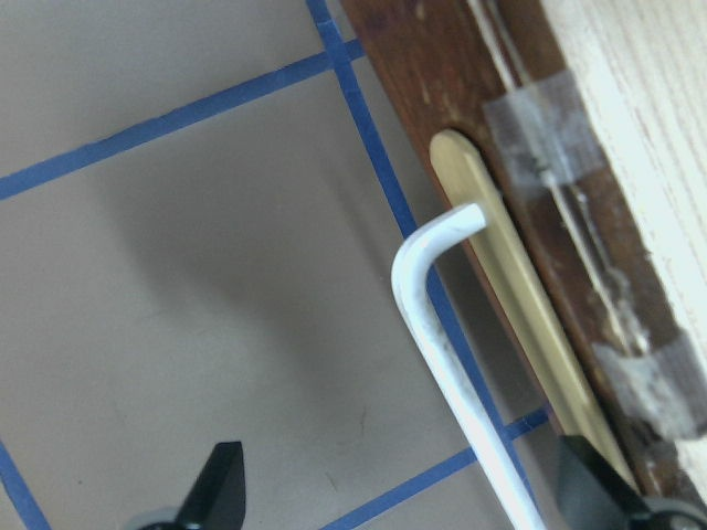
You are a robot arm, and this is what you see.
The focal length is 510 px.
1. How much left-right adjustment before the fingers are lined up with the white bent handle?
right by 1.7 centimetres
2. To aim at the white bent handle, must I shift up or down in what my camera sees?
up
